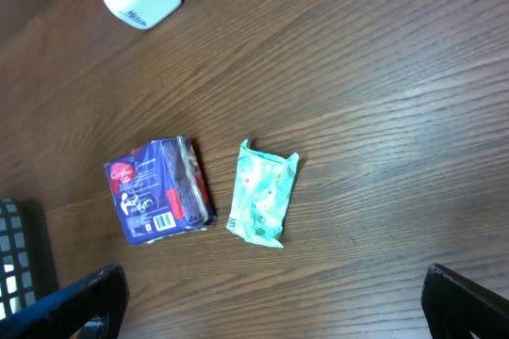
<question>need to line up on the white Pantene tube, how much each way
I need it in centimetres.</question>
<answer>18.6 cm left, 9.2 cm up</answer>
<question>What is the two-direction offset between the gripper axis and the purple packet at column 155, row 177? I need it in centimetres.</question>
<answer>14.9 cm left, 9.8 cm down</answer>
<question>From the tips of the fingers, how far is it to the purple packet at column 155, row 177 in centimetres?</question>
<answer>32.3 cm</answer>
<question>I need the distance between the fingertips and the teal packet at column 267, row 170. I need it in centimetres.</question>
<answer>25.4 cm</answer>
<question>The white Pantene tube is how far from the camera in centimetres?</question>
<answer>41.8 cm</answer>
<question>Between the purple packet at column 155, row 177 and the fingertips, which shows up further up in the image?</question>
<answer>the purple packet at column 155, row 177</answer>
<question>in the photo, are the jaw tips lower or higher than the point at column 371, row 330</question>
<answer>higher</answer>
